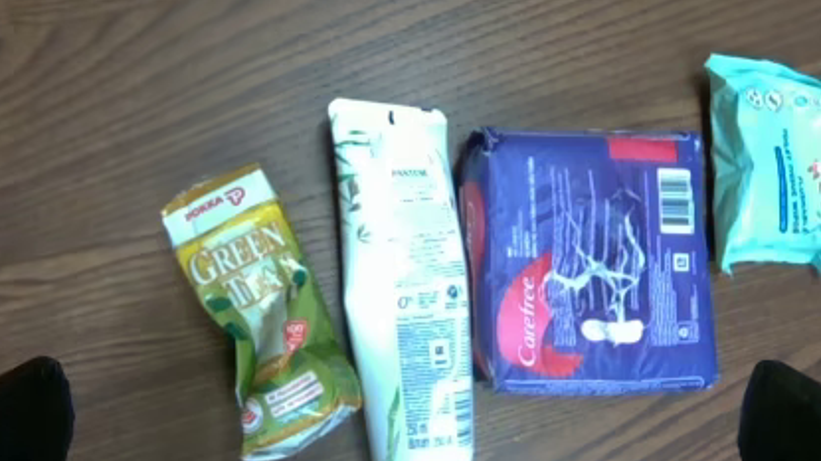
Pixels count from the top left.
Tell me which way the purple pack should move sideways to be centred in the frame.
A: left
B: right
A
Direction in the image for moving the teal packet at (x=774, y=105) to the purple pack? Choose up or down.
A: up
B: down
B
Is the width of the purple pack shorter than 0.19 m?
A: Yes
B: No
A
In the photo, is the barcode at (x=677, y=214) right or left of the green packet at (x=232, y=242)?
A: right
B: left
A
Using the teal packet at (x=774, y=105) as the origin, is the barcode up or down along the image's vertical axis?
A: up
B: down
B
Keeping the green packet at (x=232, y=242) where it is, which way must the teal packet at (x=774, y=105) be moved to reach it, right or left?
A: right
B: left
B
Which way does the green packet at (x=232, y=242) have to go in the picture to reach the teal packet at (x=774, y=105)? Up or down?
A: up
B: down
A
